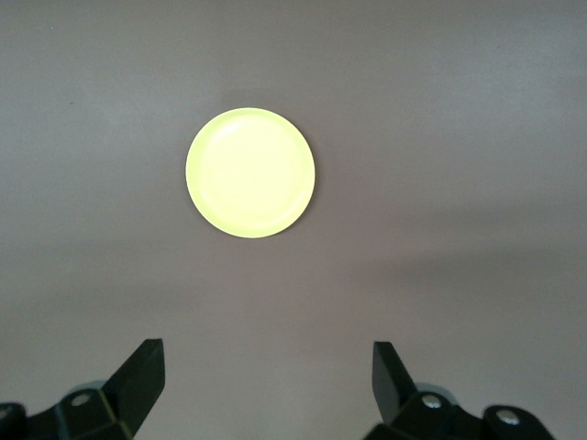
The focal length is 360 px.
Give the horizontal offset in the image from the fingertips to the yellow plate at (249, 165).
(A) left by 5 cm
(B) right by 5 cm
A
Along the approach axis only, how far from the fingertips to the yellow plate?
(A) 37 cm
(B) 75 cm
A
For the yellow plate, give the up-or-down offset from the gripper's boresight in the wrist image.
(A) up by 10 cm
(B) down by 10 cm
A
